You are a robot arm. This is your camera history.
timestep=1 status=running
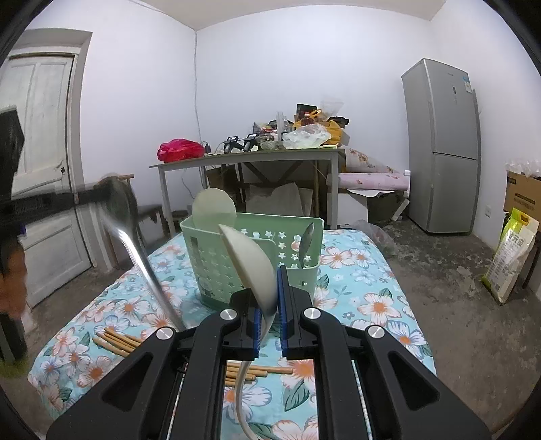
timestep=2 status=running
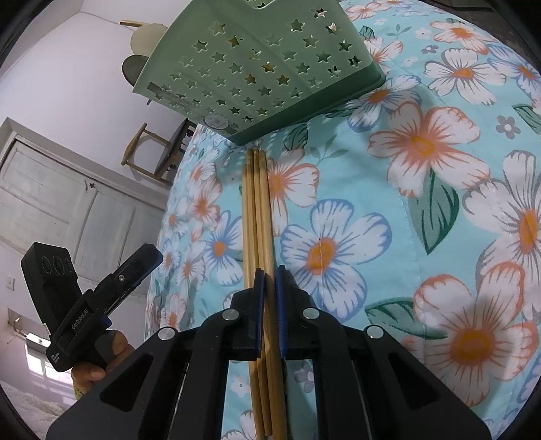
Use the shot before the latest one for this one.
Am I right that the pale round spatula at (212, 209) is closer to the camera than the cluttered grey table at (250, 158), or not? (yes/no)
Yes
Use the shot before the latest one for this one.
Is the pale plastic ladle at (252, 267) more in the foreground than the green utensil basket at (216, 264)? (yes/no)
Yes
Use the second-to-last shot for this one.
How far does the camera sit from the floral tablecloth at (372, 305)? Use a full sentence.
The floral tablecloth at (372, 305) appears at a camera distance of 0.26 meters.
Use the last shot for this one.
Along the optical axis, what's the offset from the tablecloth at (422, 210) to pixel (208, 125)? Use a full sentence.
Pixel (208, 125) is more remote from the camera than the tablecloth at (422, 210) by 0.12 meters.
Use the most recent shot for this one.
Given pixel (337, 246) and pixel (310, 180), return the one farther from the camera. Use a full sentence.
From the camera's viewpoint, the farther of pixel (337, 246) and pixel (310, 180) is pixel (310, 180).
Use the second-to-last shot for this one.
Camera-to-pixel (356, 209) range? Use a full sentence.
Seen from the camera, pixel (356, 209) lies at a depth of 1.70 meters.
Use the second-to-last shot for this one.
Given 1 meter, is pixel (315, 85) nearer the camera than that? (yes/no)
No
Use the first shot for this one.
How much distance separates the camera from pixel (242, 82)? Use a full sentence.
The camera is separated from pixel (242, 82) by 2.05 meters.
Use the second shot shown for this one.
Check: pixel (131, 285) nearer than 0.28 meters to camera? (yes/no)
Yes
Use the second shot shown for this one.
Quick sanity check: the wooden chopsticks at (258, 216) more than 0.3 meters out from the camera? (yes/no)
No
